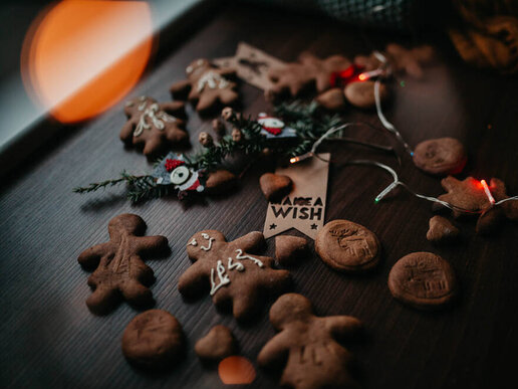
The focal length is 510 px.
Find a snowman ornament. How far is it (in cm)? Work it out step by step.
Pixel: (274, 127)
Endpoints: (257, 119), (296, 136)
Size in pixels = sqrt((296 - 257)^2 + (136 - 119)^2) = 43 px
True size: about 3.8 cm
Distance = focal length * true size / size in pixels = 510 * 3.8 / 43 = 45.1 cm
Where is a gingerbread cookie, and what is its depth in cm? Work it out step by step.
Pixel: (231, 271)
Endpoints: (189, 256), (284, 287)
Size in pixels = sqrt((284 - 189)^2 + (287 - 256)^2) = 100 px
True size: about 7.6 cm
Distance = focal length * true size / size in pixels = 510 * 7.6 / 100 = 38.8 cm
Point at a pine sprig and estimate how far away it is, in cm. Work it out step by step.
Pixel: (228, 146)
Endpoints: (75, 192), (336, 116)
Size in pixels = sqrt((336 - 75)^2 + (192 - 116)^2) = 272 px
True size: about 24.3 cm
Distance = focal length * true size / size in pixels = 510 * 24.3 / 272 = 45.6 cm
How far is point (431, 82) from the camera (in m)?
0.520
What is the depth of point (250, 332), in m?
0.368
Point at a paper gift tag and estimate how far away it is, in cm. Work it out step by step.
Pixel: (301, 199)
Endpoints: (270, 236), (324, 154)
Size in pixels = sqrt((324 - 270)^2 + (236 - 154)^2) = 98 px
True size: about 8.4 cm
Distance = focal length * true size / size in pixels = 510 * 8.4 / 98 = 43.7 cm
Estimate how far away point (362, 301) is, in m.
0.379
